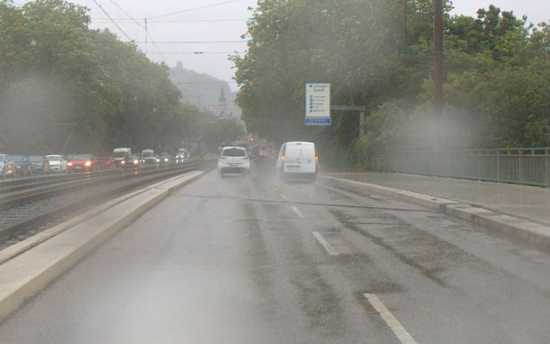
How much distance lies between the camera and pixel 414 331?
22.8ft

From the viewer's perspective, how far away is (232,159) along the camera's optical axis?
48.4 meters

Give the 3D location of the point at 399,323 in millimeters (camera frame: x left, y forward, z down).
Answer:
(-1010, 7140, 1170)

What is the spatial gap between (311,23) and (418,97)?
16.2 m

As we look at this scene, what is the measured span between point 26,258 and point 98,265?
1.02 meters

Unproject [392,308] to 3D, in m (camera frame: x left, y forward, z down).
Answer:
(-1.06, 7.91, 1.17)

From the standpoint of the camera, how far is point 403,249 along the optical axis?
40.0ft

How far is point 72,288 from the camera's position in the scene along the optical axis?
8.59 metres

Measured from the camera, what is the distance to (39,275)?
28.1ft

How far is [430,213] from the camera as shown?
18699 mm

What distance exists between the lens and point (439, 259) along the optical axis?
1116cm

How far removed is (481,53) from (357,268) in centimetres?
5271

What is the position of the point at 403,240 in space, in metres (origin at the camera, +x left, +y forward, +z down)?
(-1.98, 13.46, 1.00)

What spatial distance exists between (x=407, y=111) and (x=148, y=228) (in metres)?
44.9

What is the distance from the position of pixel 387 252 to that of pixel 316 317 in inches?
176

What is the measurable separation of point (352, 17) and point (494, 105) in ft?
65.4

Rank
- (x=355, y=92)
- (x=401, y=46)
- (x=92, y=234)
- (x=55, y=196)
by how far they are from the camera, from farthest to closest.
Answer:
(x=401, y=46), (x=355, y=92), (x=55, y=196), (x=92, y=234)

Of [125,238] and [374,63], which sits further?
[374,63]

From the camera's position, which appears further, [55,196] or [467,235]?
[55,196]

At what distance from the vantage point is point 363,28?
214 feet

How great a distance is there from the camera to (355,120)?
6896 centimetres

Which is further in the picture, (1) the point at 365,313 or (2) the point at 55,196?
(2) the point at 55,196

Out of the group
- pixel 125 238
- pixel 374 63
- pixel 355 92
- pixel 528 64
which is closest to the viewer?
pixel 125 238
